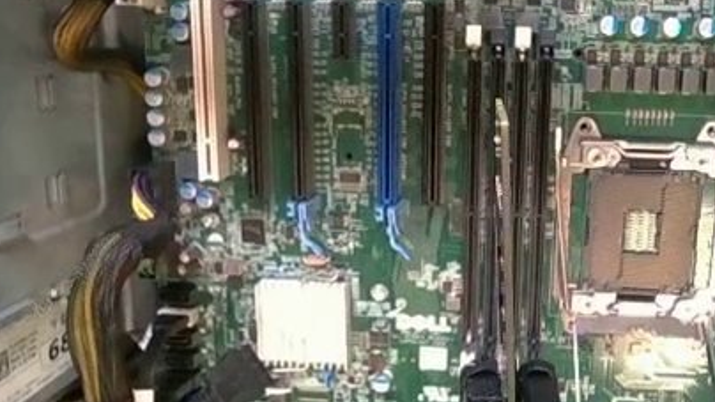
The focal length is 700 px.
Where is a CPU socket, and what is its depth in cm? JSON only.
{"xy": [643, 206], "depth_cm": 31.5}
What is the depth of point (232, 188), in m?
0.332
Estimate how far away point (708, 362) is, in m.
0.327
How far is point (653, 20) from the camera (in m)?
0.300
